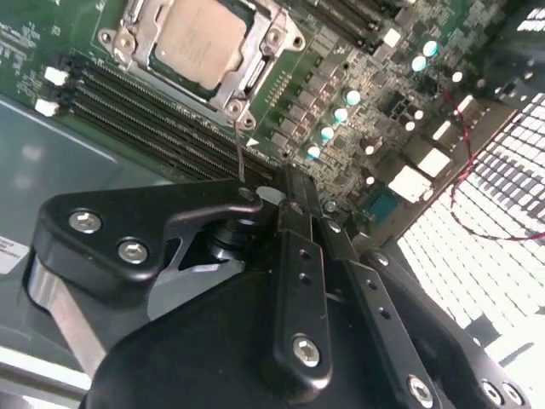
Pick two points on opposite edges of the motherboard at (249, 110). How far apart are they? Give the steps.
True span ~ 24.8 cm
Edge pixels: (37, 110), (444, 110)
Apparent span = 444 - 37 = 407 px
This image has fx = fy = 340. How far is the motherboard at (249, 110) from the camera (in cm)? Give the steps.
Depth = focal length * true span / apparent span = 340 * 24.8 / 407 = 20.7 cm
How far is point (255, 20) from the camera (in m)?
0.186
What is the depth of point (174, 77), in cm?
20.3
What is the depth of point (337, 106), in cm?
21.3
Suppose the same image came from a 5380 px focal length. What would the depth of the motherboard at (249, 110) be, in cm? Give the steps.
Depth = focal length * true span / apparent span = 5380 * 24.8 / 407 = 327.8 cm
